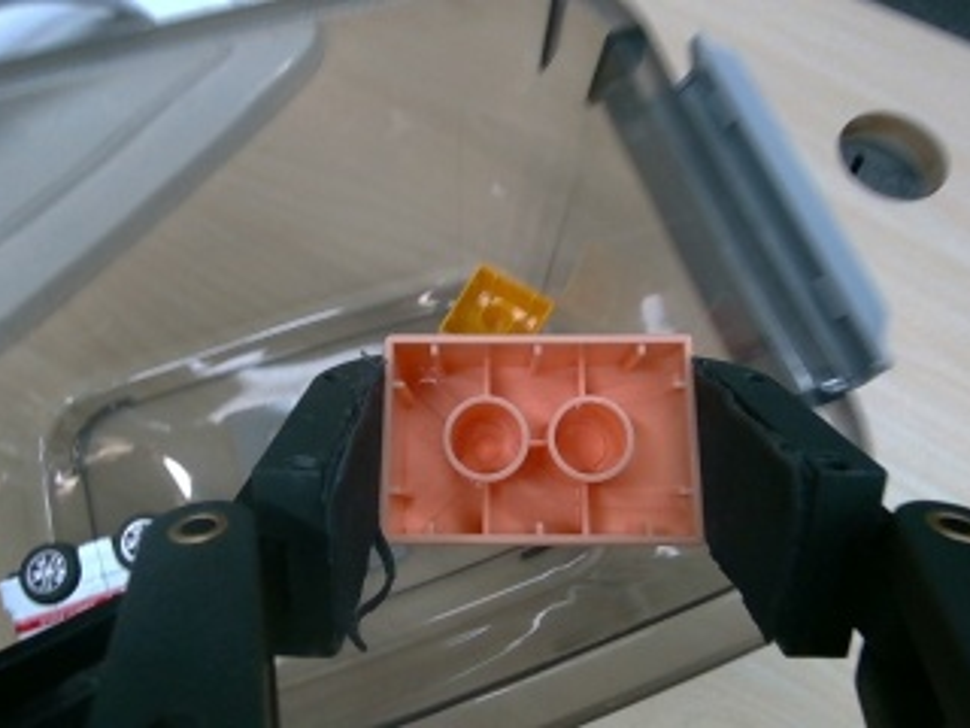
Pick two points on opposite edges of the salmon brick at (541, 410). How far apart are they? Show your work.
Real size ≈ 2.7 cm
Edge pixels: (541, 338), (541, 535)
Apparent size = 535 − 338 = 197 px
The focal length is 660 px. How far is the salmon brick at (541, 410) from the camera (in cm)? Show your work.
Distance = focal length × real size ÷ apparent size = 660 × 2.7 ÷ 197 = 9.0 cm
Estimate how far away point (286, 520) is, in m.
0.069
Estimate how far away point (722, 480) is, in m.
0.084
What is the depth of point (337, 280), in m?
0.273
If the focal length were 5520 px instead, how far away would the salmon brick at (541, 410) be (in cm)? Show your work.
Distance = focal length × real size ÷ apparent size = 5520 × 2.7 ÷ 197 = 75.7 cm
